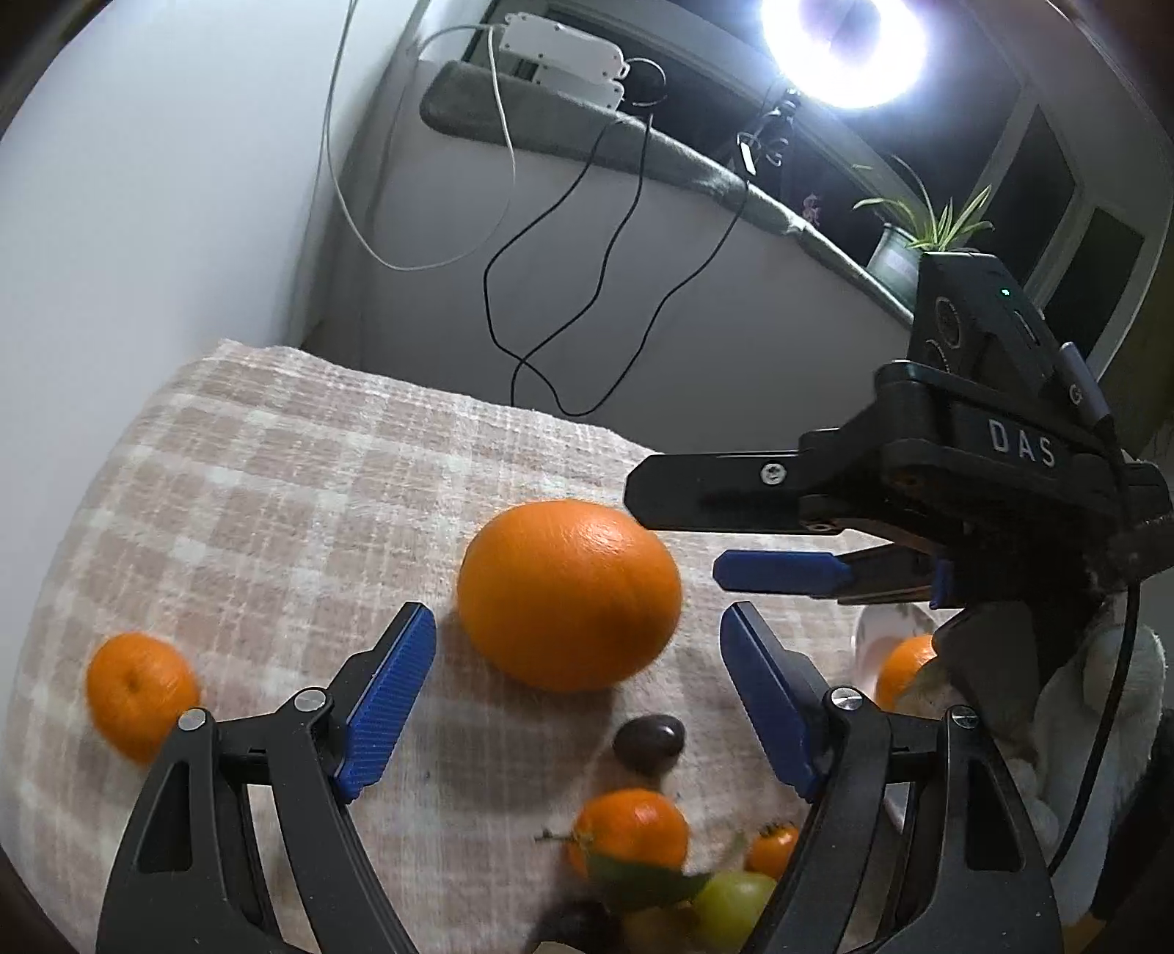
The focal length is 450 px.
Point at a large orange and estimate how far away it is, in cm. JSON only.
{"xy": [569, 593], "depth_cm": 12.2}
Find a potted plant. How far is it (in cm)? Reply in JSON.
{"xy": [910, 235], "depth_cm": 49.6}
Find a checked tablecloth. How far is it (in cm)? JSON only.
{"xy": [279, 470], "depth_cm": 16.0}
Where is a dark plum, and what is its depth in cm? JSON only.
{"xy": [650, 740], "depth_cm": 13.4}
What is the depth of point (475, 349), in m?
0.488
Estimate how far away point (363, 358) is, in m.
0.488
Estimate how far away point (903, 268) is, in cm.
52.1
